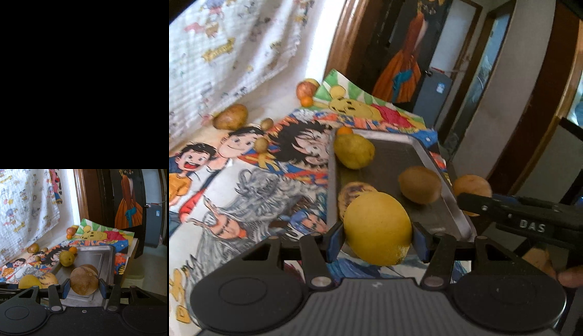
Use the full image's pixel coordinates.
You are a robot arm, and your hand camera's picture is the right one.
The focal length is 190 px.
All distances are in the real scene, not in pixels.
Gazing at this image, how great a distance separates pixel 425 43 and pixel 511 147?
0.881 meters

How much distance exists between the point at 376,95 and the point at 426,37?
615 mm

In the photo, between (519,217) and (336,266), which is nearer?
(519,217)

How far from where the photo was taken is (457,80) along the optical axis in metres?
2.075

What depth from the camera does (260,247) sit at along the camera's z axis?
3.04 inches

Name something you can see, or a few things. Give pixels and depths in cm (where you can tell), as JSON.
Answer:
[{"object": "metal tray", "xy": [450, 204], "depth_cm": 29.1}, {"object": "apple", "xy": [304, 90], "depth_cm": 49.1}, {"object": "brown fruit", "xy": [420, 184], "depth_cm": 26.5}, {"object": "yellow lemon", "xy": [378, 228], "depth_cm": 12.7}, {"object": "speckled yellow fruit", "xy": [353, 192]}, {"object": "potato-like fruit", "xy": [231, 116], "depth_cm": 26.4}]

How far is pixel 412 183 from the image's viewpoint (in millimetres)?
264

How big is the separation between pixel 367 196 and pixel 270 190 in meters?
0.147

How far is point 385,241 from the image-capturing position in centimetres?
12.6

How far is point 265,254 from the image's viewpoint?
0.251ft

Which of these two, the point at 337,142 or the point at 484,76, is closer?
the point at 337,142

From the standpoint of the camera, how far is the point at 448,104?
225.8 cm

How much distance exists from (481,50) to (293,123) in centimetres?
245.0

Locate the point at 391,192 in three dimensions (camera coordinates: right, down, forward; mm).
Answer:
(21, 20, 286)

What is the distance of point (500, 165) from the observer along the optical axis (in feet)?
2.887

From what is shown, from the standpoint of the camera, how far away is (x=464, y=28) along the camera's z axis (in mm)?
1666

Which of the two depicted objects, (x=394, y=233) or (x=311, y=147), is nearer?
(x=394, y=233)

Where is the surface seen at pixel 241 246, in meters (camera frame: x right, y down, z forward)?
(-0.134, 0.066, 0.145)
